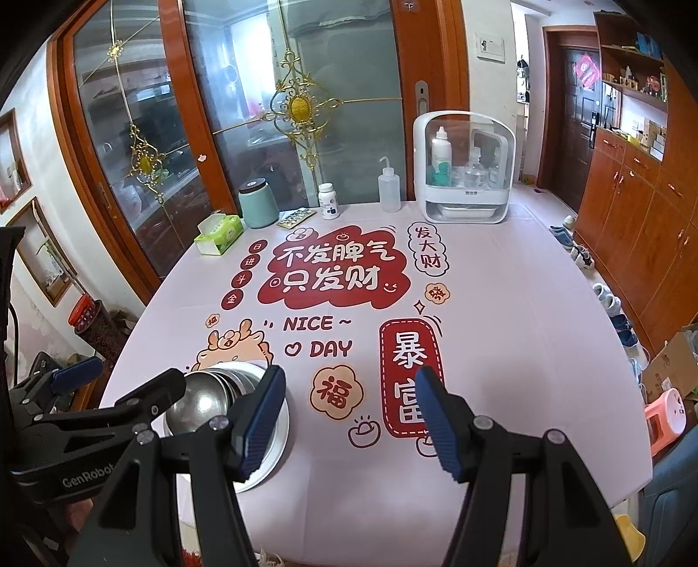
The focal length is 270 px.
how far away is the bowls seen at (204, 399) from point (231, 359)
In mm, please. Answer: about 150mm
Pick the farther one: the bowls seen at (204, 399) or the printed pink tablecloth seen at (502, 349). Answer: the printed pink tablecloth
What distance is point (128, 363) from the camera at, in mm? Answer: about 461mm
Which sits in front relative to the camera, point (254, 355) or point (301, 434)? Answer: point (301, 434)
